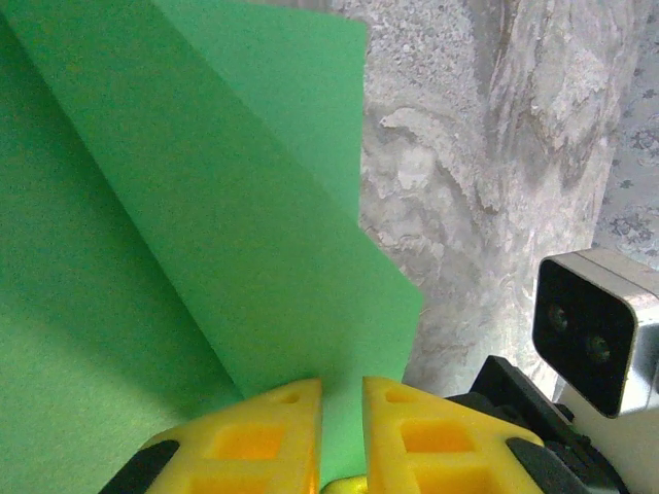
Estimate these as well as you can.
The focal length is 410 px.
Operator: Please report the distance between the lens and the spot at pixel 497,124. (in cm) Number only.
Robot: 19
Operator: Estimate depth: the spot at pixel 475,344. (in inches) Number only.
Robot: 9
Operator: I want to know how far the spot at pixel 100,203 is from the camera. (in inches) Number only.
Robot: 3
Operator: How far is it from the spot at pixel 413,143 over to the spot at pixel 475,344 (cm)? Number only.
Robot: 15
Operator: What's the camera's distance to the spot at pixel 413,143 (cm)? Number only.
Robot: 14
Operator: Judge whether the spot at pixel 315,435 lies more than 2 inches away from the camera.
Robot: Yes
